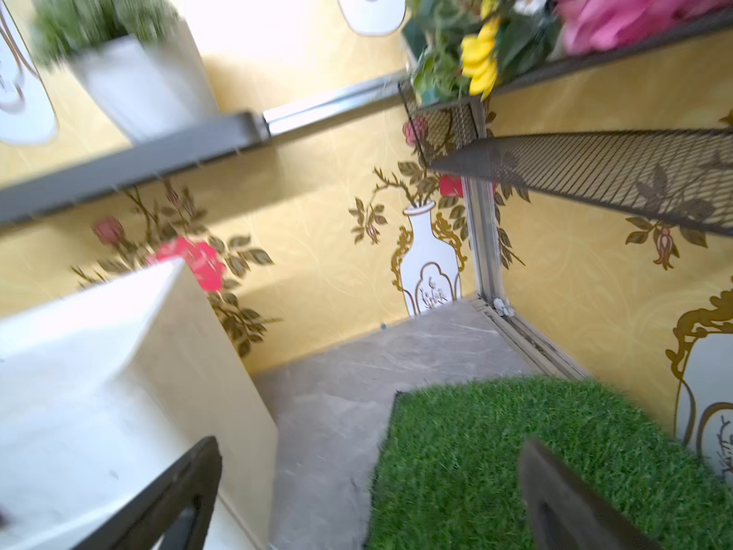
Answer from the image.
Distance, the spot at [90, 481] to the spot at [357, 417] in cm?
29.0 centimeters
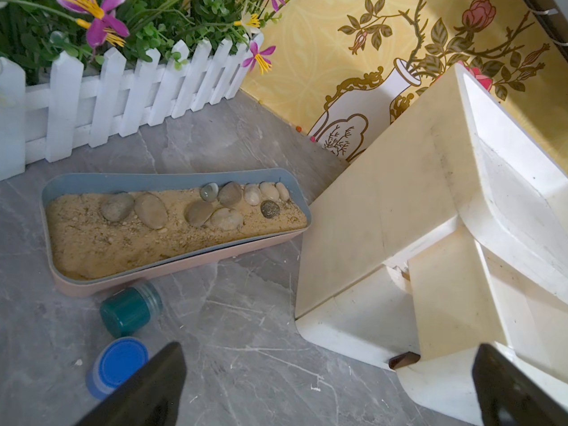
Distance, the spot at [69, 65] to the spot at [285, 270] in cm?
28.3 centimeters
